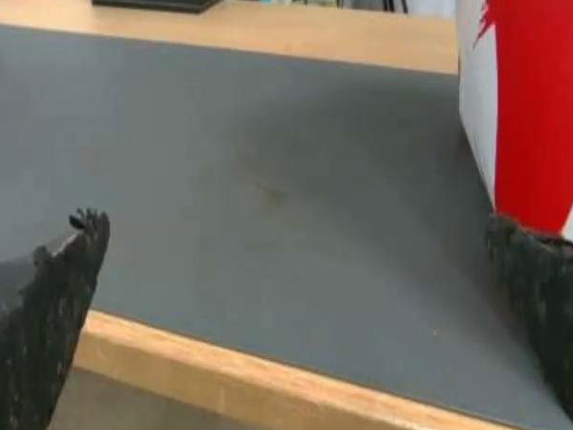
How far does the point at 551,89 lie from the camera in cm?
20.5

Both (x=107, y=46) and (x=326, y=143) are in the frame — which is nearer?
(x=326, y=143)

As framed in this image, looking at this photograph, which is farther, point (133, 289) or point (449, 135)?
point (449, 135)

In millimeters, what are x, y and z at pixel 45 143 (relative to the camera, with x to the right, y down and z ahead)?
(-200, -45, 371)

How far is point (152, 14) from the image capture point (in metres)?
0.72

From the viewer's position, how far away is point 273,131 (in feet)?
1.32

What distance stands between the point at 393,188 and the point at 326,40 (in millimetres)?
329

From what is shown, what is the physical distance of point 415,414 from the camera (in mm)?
206

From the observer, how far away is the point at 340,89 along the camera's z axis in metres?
0.49

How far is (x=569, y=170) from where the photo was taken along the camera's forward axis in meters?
0.20

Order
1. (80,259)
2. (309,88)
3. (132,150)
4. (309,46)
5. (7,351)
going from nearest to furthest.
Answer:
(7,351)
(80,259)
(132,150)
(309,88)
(309,46)

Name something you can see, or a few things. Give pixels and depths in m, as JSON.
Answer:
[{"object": "mat", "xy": [232, 145], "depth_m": 0.382}]

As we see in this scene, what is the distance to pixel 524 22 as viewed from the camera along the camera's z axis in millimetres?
213

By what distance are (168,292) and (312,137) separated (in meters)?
0.19

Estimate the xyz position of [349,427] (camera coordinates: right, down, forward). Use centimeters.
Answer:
(2.9, 7.3, 21.0)

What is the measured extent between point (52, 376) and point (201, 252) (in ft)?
0.62

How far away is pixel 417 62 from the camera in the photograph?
0.57 metres

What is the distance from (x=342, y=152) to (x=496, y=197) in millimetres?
145
